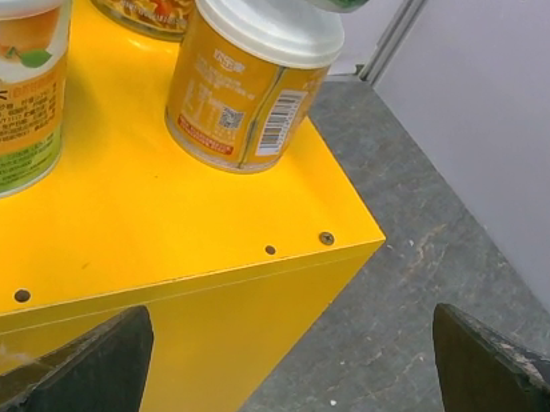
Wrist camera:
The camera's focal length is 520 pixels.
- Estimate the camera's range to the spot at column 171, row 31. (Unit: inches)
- I'd say 11.9 in.
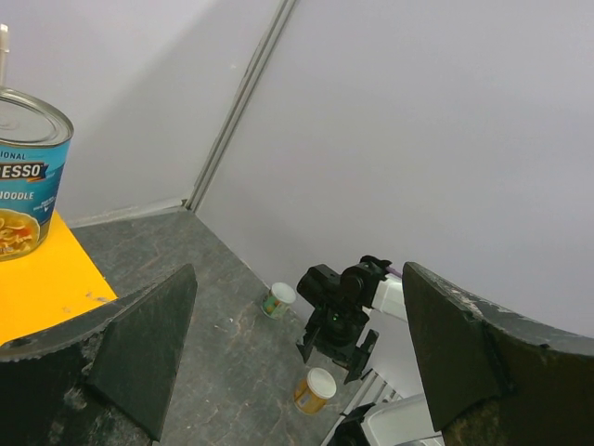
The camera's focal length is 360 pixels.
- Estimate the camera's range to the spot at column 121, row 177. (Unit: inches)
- I'd say 33.6 in.
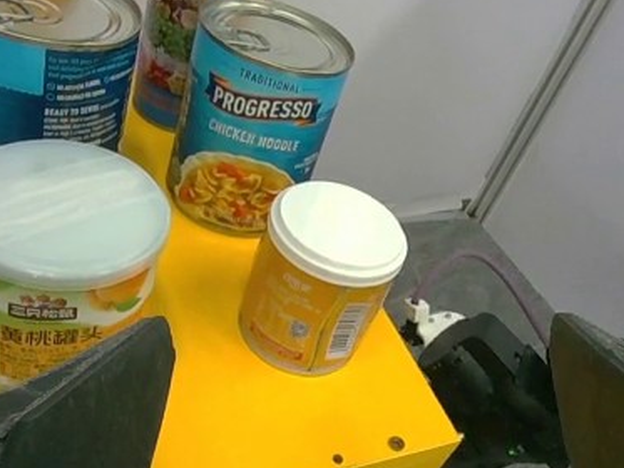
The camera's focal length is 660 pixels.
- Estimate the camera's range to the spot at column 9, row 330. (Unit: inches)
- I'd say 9.2 in.
